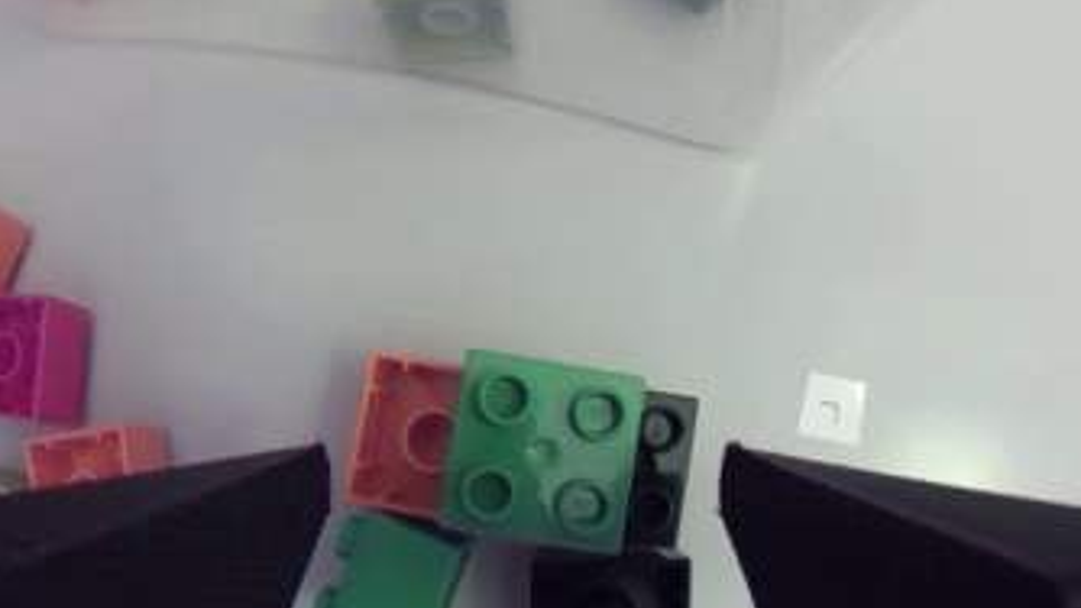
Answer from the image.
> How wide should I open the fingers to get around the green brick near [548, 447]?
3.1 cm.
